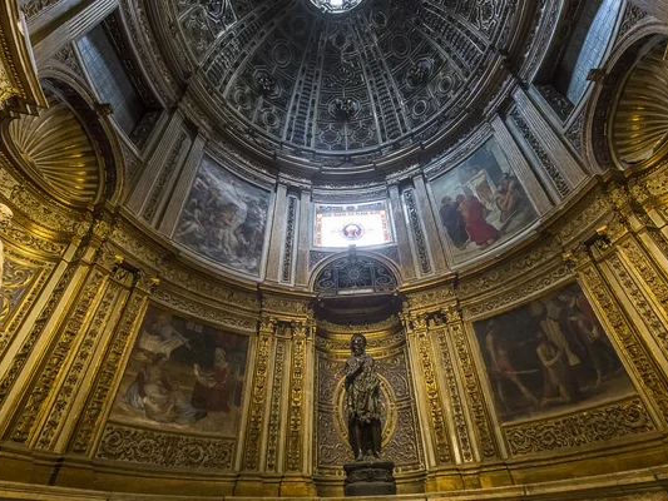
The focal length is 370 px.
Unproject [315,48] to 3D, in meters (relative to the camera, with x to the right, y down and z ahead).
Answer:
(-0.87, -9.53, 17.29)

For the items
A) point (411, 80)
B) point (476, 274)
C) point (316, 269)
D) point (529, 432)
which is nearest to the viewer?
point (529, 432)

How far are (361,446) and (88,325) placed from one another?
5.63 meters

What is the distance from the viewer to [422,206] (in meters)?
12.1

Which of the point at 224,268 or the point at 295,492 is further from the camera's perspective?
the point at 224,268

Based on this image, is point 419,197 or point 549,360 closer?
point 549,360

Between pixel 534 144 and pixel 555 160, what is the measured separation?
3.60ft

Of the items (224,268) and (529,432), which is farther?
(224,268)

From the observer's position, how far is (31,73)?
509 centimetres

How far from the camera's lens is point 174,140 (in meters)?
10.5

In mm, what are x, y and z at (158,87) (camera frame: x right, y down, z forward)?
(-4913, -4587, 10388)

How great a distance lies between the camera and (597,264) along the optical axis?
23.6ft

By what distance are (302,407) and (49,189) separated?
22.5 ft

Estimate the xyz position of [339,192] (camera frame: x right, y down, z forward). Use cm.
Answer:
(20, -218, 1372)

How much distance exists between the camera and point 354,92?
17.0 meters

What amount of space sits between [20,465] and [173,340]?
3215 millimetres

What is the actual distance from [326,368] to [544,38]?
10813mm

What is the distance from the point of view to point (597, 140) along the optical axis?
797 centimetres

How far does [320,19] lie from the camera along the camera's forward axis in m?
17.2

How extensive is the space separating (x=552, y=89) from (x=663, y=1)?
391 cm

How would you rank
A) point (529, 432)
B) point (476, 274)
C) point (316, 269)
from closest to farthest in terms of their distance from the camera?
1. point (529, 432)
2. point (476, 274)
3. point (316, 269)

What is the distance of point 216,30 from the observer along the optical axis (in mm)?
14059

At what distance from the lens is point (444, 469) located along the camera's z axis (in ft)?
24.7
